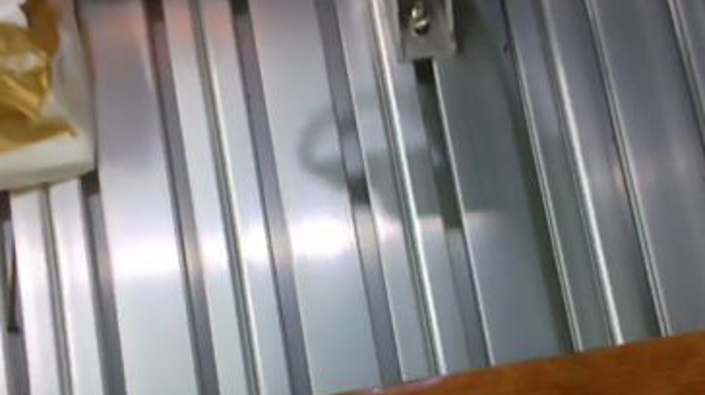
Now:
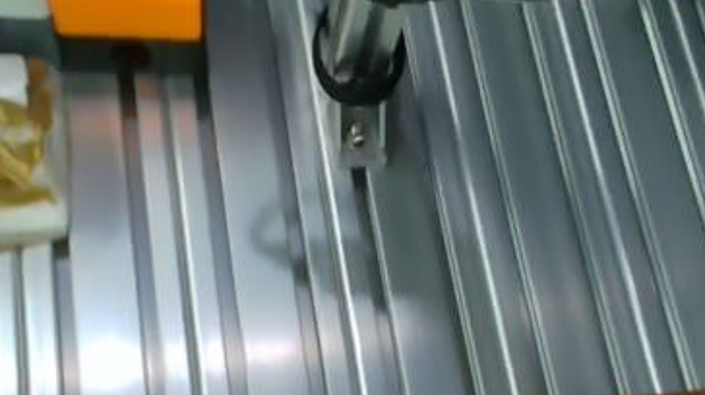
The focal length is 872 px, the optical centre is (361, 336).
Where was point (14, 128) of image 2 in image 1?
[16, 55]
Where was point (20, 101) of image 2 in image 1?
[18, 23]
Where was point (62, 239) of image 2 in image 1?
[91, 172]
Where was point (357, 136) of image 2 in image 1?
[419, 20]
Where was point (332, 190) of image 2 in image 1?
[392, 90]
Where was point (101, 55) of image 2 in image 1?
out of view
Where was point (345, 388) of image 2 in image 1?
[413, 325]
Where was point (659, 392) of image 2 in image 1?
out of view
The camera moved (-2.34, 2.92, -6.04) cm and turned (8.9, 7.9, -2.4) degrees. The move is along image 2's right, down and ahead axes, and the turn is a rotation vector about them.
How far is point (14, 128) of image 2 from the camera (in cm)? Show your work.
Same point in image 1: (16, 55)
Lens distortion: small
With the camera's turn undone = (16, 55) rotated by (-8.9, -7.9, 2.4) degrees = (-105, 169)
Parallax in x = -105 - 14 = -119 px
Pixels from centre = -105 - 361 = -466 px
Depth = (focal length * move right - pixels from centre * move ahead) / parallax = (872 * (-2.34) - (-466) * (-6.04)) / (-119) = (-2040.48 - 2814.64) / (-119) = -4855.12 / (-119) = 40.8 cm
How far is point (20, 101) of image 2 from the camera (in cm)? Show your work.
Same point in image 1: (18, 23)
Lens distortion: small
With the camera's turn undone = (18, 23) rotated by (-8.9, -7.9, 2.4) degrees = (-99, 138)
Parallax in x = -99 - 20 = -119 px
Pixels from centre = -99 - 361 = -460 px
Depth = (focal length * move right - pixels from centre * move ahead) / parallax = (872 * (-2.34) - (-460) * (-6.04)) / (-119) = (-2040.48 - 2778.4) / (-119) = -4818.88 / (-119) = 40.5 cm
